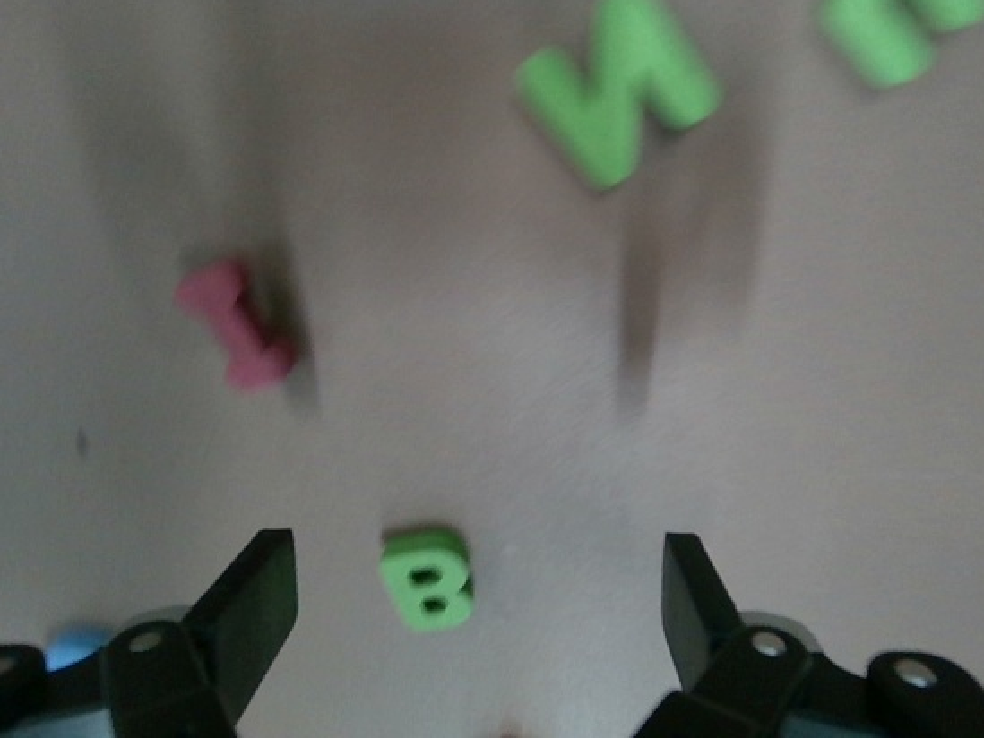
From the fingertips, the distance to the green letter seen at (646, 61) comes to 4.8 in.
